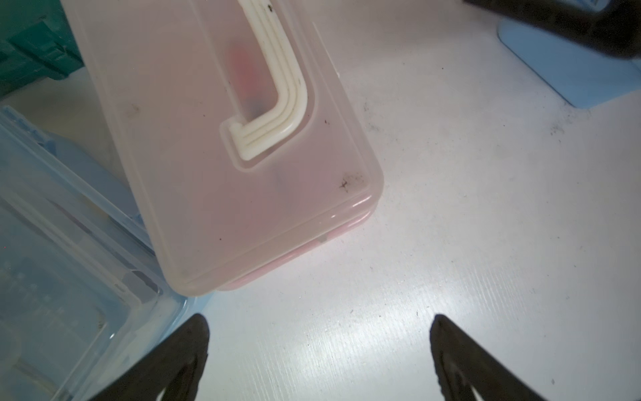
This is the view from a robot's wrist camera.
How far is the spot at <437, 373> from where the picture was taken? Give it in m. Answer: 0.090 m.
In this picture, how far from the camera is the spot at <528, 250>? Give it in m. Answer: 0.255 m.
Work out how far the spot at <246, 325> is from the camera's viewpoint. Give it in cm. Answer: 24.6 cm.
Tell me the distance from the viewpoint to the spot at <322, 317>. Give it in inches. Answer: 9.7 in.
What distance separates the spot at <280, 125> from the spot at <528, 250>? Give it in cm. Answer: 30.6 cm.
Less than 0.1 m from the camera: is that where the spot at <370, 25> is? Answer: No.
